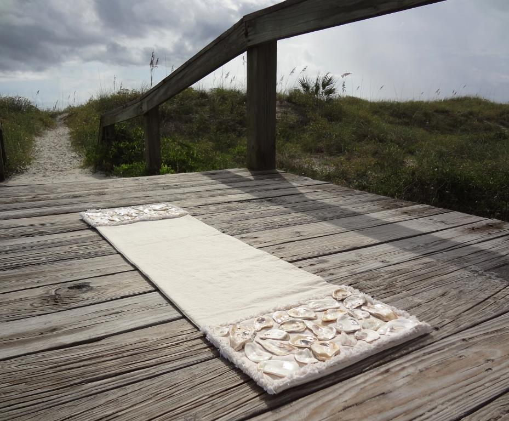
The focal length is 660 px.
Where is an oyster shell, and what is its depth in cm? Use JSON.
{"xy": [278, 367], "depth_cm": 139.8}
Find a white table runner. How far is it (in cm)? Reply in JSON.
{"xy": [239, 291], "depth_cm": 170.3}
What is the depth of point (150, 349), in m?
1.465
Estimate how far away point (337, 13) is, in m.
2.380
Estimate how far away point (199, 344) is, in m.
1.489
